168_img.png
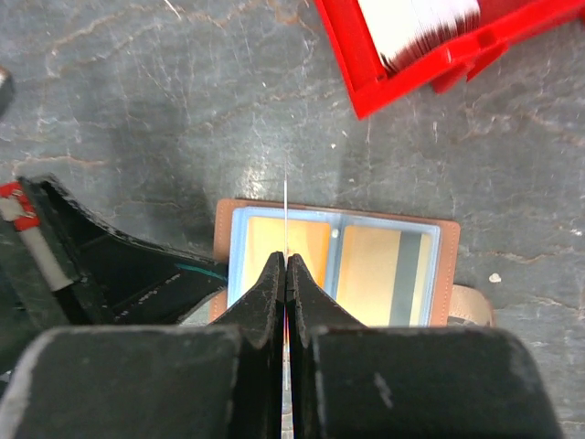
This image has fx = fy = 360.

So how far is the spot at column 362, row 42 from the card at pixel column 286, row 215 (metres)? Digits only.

0.108

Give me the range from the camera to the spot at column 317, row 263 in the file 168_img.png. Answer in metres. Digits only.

0.236

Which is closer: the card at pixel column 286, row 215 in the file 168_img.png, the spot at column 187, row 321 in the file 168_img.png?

card at pixel column 286, row 215 in the file 168_img.png

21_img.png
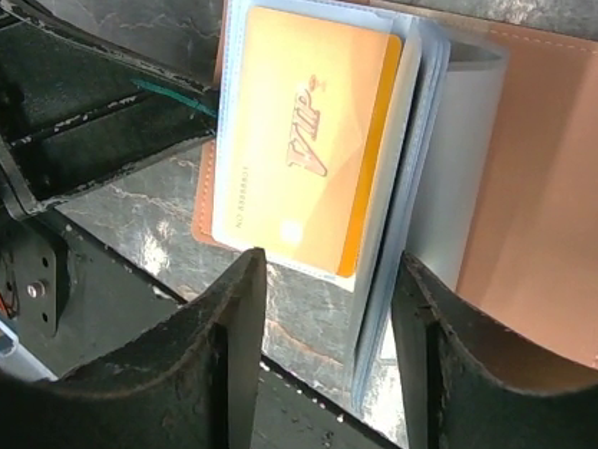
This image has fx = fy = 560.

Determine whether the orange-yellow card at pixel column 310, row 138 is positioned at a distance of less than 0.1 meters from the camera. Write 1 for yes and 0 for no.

0

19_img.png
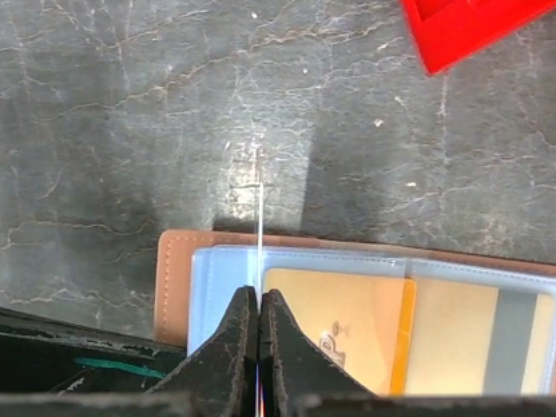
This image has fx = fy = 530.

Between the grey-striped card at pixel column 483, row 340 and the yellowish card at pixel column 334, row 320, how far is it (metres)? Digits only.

0.054

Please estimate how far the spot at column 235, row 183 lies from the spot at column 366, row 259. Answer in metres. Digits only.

0.060

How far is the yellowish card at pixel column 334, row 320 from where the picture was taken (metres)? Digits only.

0.195

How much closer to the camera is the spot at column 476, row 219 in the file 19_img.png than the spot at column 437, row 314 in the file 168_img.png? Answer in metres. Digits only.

0.040

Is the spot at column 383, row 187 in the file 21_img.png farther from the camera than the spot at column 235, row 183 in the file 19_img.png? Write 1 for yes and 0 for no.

0

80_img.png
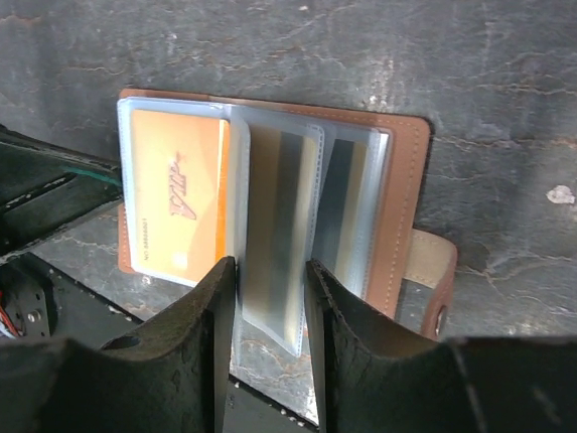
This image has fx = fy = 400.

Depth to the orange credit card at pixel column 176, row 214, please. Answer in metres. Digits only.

0.198

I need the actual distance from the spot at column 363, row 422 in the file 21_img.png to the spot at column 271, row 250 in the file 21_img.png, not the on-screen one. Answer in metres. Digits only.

0.083

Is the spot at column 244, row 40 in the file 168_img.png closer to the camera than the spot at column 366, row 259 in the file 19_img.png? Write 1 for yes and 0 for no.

0

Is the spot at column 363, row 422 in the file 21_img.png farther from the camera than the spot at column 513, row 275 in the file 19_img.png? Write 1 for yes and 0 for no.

1

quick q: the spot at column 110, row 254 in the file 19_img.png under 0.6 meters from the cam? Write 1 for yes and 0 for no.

1

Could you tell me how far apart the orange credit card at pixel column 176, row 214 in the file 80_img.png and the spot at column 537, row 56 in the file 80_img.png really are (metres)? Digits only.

0.160

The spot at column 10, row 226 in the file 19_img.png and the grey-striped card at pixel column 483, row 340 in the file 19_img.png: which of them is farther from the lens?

spot at column 10, row 226 in the file 19_img.png

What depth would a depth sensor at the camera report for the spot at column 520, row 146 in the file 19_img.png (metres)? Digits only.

0.189

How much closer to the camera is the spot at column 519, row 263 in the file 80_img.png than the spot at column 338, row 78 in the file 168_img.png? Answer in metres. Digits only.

0.095

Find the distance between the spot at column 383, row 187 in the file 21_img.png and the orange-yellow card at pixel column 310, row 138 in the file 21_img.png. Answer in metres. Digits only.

0.070

